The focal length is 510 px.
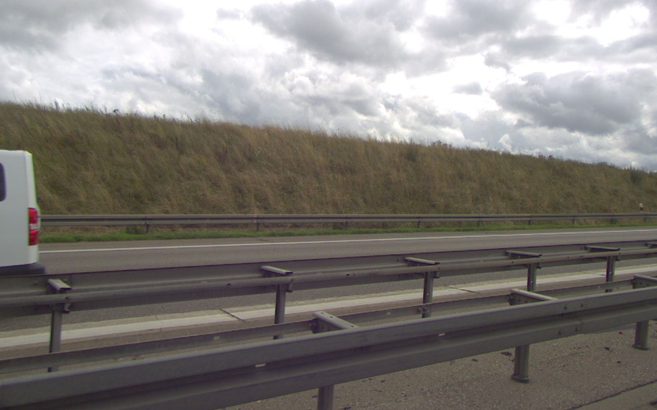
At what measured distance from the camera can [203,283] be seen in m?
4.36

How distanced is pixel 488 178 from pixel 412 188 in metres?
9.91

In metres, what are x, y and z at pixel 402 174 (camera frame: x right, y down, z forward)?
(5.05, -2.02, 35.62)

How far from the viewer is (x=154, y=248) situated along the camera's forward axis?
253 inches

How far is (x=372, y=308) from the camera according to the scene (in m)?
6.43

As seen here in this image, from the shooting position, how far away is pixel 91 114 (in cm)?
2666

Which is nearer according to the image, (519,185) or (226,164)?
(226,164)

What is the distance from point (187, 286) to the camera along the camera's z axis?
4250mm

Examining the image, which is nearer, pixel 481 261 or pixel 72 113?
pixel 481 261

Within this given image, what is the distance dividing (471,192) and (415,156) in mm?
4769

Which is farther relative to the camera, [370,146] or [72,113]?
[370,146]

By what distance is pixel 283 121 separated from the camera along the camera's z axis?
34.7 m

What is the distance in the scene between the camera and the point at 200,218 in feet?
21.8

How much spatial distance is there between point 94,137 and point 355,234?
589 inches

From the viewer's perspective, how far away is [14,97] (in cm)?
2496

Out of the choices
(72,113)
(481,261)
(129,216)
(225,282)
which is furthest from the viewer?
(72,113)

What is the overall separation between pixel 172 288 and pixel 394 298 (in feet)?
12.6

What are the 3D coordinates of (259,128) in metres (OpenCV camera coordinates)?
(-4.56, -4.87, 33.18)

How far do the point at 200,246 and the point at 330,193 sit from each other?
22.5 meters

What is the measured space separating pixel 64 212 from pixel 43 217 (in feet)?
0.74

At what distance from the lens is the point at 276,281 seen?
4837 mm

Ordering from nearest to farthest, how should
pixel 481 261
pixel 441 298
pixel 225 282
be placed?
1. pixel 225 282
2. pixel 481 261
3. pixel 441 298

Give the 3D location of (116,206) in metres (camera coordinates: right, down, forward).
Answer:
(-2.58, 0.02, 5.98)
